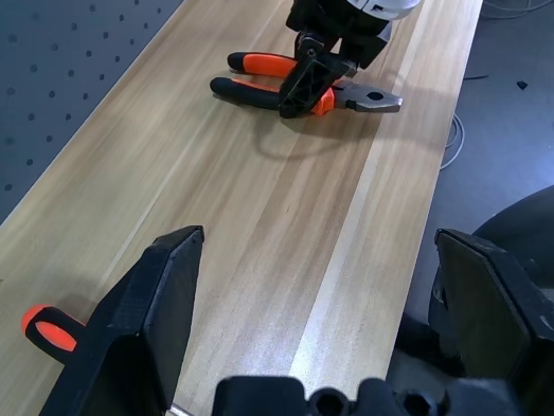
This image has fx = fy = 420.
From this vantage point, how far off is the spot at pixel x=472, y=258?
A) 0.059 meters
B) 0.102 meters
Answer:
B)
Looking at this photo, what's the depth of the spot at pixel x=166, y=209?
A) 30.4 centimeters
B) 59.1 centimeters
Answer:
A)
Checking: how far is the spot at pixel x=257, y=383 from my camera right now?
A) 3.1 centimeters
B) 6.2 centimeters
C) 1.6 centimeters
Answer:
B)
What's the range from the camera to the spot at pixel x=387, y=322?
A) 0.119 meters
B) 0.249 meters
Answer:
B)
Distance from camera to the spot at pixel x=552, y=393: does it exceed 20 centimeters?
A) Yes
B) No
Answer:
B)
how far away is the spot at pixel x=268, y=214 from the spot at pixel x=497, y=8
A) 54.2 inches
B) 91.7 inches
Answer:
A)
